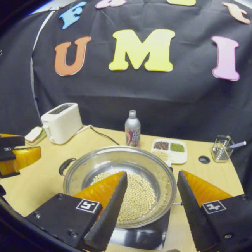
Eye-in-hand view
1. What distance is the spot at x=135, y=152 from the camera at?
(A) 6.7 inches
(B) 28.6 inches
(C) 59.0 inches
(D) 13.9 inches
D
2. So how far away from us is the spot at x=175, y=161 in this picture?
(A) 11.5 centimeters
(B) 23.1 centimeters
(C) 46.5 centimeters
C
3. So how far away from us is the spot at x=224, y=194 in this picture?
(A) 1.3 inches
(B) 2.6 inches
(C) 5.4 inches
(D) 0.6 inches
B
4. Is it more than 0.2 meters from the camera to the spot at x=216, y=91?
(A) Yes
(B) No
A
